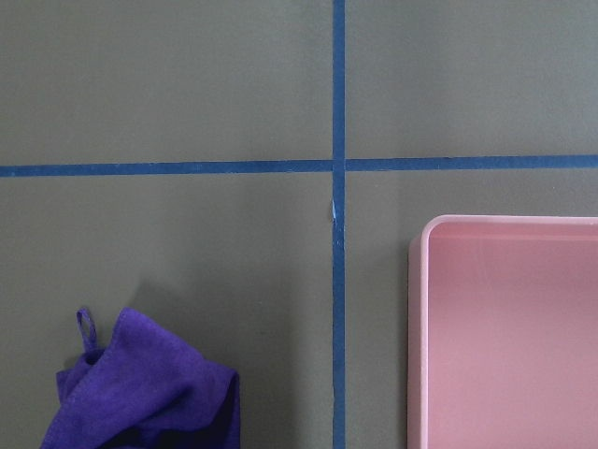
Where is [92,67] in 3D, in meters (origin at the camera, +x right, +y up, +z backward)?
(-0.184, 0.138, -0.383)

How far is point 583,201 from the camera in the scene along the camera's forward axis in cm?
34.2

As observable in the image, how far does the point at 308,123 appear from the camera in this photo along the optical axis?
365 millimetres

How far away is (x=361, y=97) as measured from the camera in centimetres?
36.2

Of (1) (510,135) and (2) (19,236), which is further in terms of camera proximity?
(2) (19,236)

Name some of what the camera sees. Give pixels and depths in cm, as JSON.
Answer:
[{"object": "pink bin", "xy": [416, 327], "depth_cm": 27.6}]

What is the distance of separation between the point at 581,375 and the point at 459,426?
0.337 feet

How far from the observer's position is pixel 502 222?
0.819 ft

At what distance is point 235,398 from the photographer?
355 mm

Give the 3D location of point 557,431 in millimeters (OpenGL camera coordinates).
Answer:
(200, -162, -334)

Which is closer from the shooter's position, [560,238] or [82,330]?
[560,238]

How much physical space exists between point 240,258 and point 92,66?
0.710 feet

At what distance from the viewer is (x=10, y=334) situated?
0.379 meters

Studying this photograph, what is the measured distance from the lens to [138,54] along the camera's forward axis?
38.0 cm

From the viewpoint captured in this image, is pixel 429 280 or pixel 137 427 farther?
pixel 429 280

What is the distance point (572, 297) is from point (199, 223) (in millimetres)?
307

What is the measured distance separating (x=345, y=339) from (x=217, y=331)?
10.7cm

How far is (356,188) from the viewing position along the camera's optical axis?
0.359m
